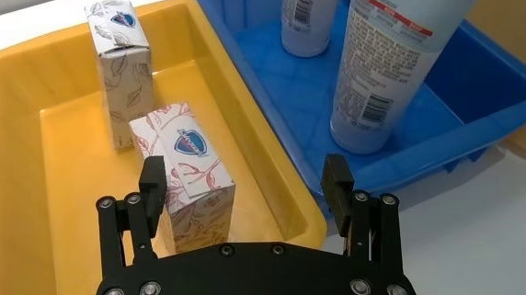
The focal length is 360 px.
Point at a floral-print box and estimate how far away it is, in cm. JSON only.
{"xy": [124, 66], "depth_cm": 23.2}
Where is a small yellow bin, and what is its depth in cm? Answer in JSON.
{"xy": [51, 163], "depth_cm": 29.4}
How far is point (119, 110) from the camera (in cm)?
26.0
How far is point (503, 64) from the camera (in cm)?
24.5
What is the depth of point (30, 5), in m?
0.429
